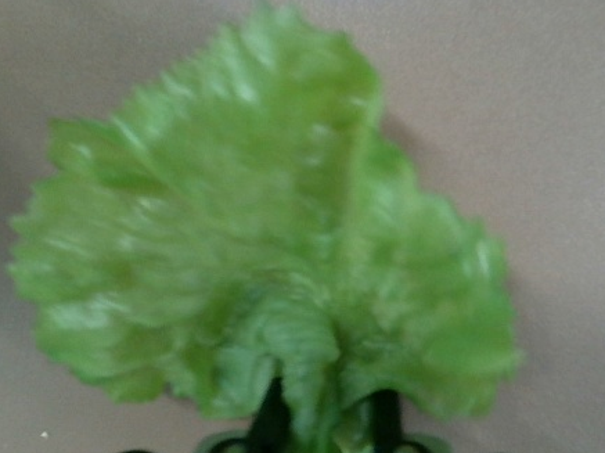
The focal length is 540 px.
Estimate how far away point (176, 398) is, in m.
0.169
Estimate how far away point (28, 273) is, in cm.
13.0
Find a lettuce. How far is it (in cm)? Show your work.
Pixel: (231, 236)
Endpoints: (109, 393), (414, 172)
Size in pixels = √((414 − 109)² + (393 − 172)²) = 377 px
Actual size ≈ 9.7 cm
Distance = focal length × actual size ÷ size in pixels = 540 × 9.7 ÷ 377 = 13.9 cm
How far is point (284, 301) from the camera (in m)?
0.135
